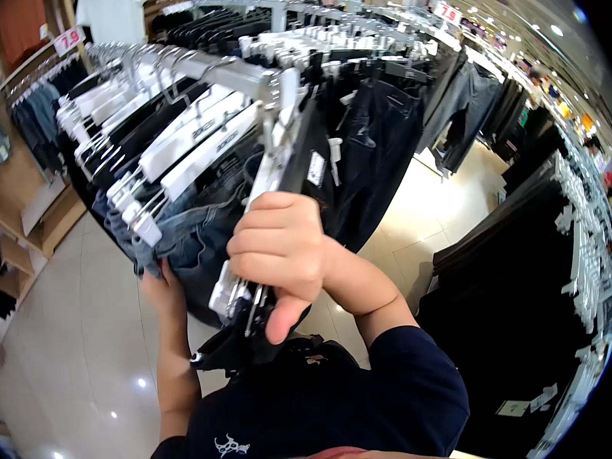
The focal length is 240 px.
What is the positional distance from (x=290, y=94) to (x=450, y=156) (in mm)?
1971

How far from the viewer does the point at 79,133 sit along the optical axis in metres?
0.249

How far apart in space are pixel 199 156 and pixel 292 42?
1.409ft

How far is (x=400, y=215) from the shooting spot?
1.721 meters

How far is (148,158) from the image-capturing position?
0.716 ft

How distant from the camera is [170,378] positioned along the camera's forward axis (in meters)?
0.284

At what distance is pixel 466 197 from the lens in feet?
6.229

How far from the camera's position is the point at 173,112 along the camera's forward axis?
25.9 cm

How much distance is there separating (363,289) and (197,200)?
0.842 feet

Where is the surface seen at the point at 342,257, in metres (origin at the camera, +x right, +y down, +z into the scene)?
(0.039, 0.030, 0.250)

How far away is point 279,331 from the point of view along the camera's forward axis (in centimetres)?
13.4

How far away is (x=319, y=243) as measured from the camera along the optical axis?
0.165 metres

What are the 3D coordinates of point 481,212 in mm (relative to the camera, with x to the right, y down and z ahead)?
(1720, -134, 1819)

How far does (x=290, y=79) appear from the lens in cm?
15.3

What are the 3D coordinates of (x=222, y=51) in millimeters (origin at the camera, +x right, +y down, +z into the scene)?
(-194, -444, 436)

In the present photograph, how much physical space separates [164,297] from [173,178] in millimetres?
197
